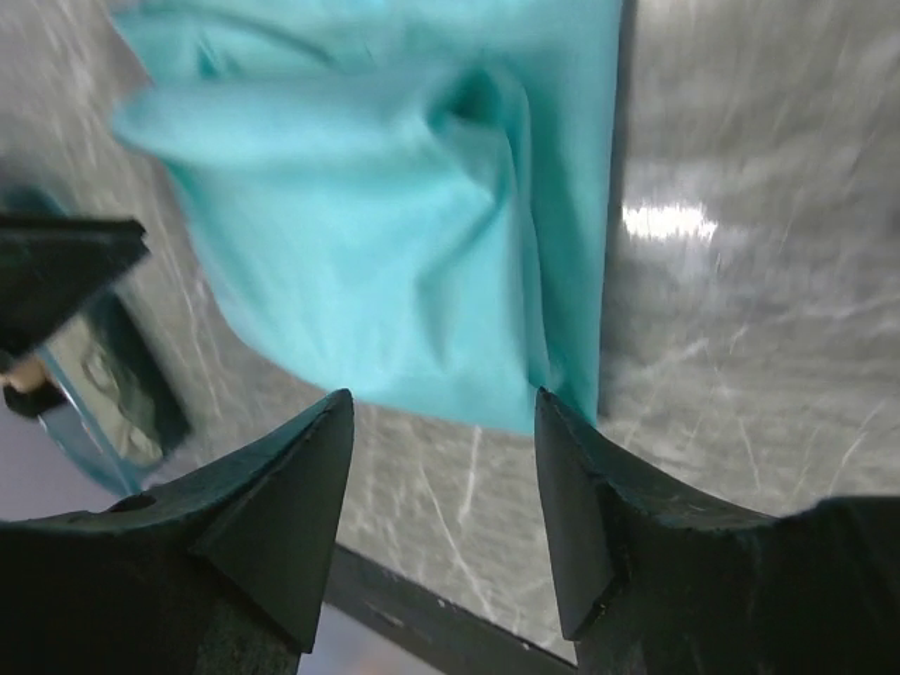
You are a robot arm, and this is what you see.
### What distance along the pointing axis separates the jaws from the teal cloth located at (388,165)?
approximately 3.0 in

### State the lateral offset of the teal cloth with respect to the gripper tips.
left: 0.7 in

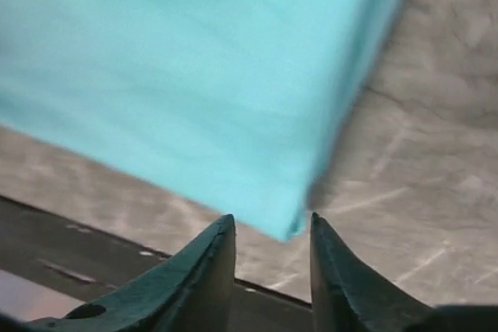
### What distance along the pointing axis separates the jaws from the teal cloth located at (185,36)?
approximately 2.6 in

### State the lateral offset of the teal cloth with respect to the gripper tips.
left: 1.3 in

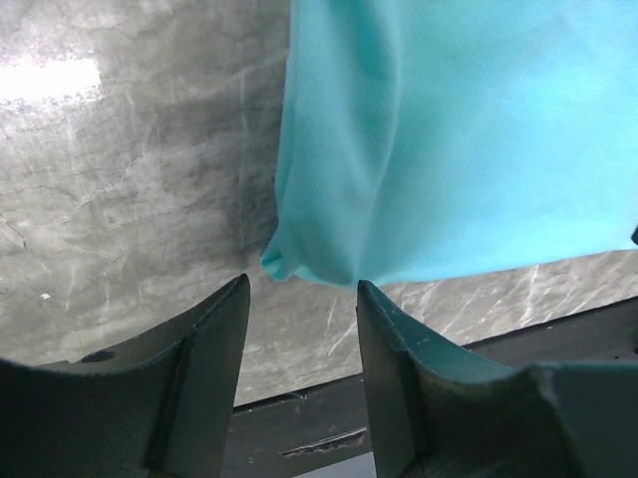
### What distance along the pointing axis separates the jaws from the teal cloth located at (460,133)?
approximately 1.6 in

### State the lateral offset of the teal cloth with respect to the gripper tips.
right: 2.3 in

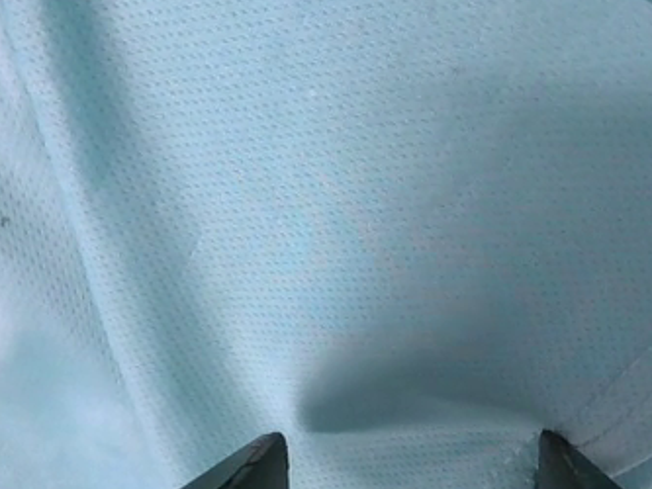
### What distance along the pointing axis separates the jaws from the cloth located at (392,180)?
approximately 0.9 in

